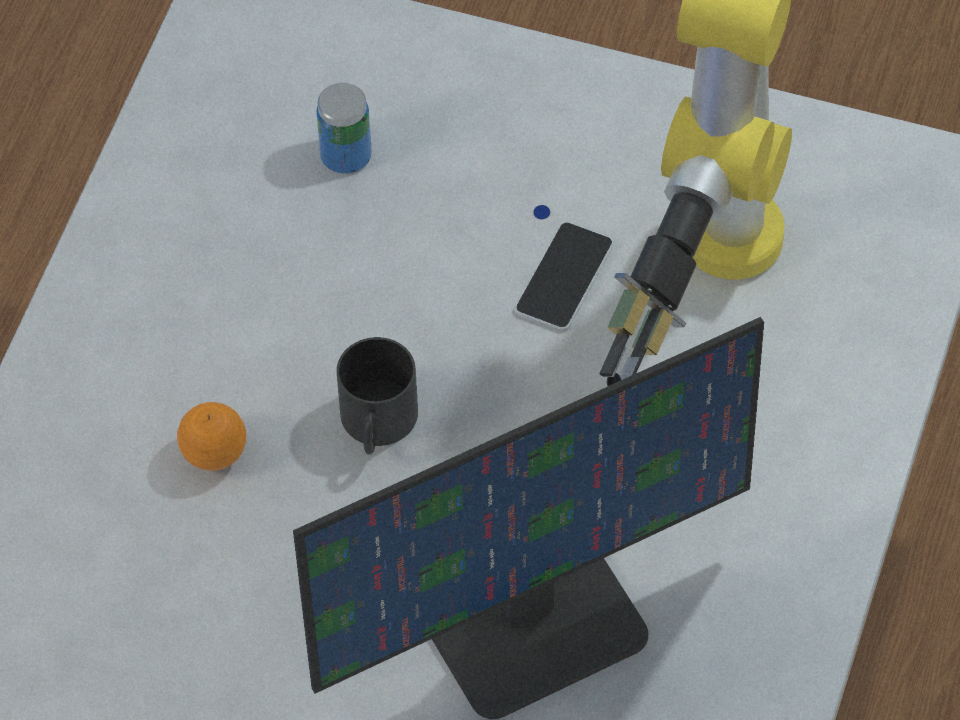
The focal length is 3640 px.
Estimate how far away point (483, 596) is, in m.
3.98
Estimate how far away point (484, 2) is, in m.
5.59
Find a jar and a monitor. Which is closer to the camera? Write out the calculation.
Jar: at (344, 128), depth ≈ 438.6 cm
Monitor: at (531, 533), depth ≈ 392.5 cm
Depths: 392.5 < 438.6
Answer: monitor
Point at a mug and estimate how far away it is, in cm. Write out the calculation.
Location: (377, 392)
Edges: (372, 337), (382, 445)
Size in the image = √((382 − 372)² + (445 − 337)²) = 108 px
Physical size ≈ 12.6 cm
Distance from the camera = focal length × physical size ÷ size in the image = 3640 × 12.6 ÷ 108 = 424.7 cm
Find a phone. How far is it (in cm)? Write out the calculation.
Location: (564, 276)
Edges: (539, 263), (589, 290)
Size in the image = √((589 − 539)² + (290 − 263)²) = 57 px
Physical size ≈ 7.0 cm
Distance from the camera = focal length × physical size ÷ size in the image = 3640 × 7.0 ÷ 57 = 447.0 cm
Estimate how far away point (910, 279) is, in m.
4.36
